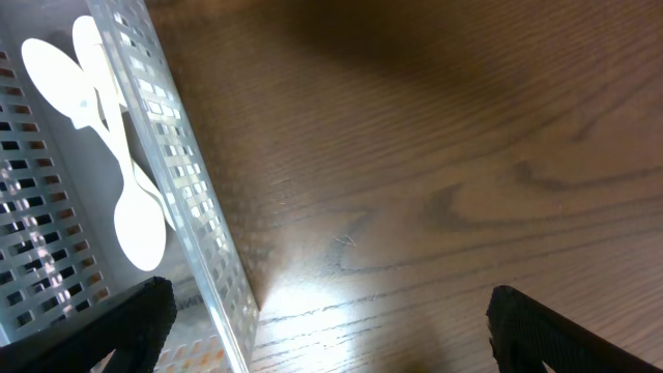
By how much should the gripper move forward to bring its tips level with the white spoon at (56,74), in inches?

7 in.

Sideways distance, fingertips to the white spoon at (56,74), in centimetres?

Left: 20 cm.

